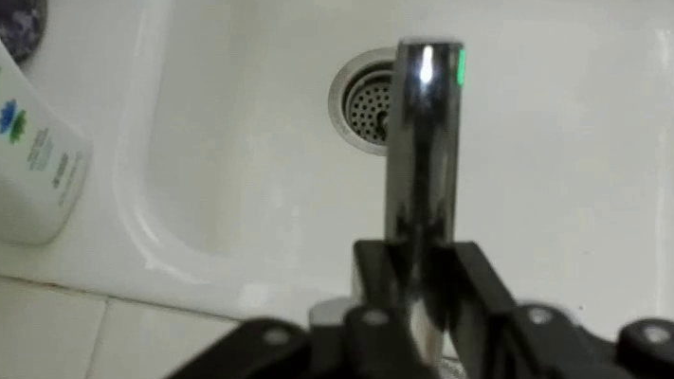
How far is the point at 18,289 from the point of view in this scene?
374 mm

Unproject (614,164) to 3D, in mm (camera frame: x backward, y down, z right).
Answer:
(-611, -21, 236)

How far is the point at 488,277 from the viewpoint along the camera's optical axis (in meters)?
0.150

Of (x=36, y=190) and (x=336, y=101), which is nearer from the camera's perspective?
(x=36, y=190)

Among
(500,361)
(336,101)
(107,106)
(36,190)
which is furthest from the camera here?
(336,101)

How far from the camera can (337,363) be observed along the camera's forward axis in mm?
121

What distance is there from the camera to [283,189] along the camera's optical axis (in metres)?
0.614

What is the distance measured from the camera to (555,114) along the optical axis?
0.634 metres

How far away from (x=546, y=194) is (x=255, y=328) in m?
0.523

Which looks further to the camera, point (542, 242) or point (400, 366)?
point (542, 242)

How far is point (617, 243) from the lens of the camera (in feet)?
1.907

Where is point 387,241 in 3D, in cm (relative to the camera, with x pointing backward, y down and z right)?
(-17.0, 1.3, 1.2)

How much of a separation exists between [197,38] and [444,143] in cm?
39.1

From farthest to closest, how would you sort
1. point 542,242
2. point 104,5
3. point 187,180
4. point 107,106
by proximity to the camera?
point 542,242, point 187,180, point 104,5, point 107,106

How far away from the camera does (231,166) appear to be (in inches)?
23.98

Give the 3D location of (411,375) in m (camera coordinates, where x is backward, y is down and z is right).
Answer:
(-0.102, 0.027, 0.011)

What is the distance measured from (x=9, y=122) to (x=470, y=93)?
434mm

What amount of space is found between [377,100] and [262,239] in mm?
172

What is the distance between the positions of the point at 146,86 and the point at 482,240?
0.310m

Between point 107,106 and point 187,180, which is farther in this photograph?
point 187,180

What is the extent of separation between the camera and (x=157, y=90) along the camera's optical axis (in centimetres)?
44.0

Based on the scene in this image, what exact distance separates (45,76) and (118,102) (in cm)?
5.1

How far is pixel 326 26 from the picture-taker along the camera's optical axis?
0.669m
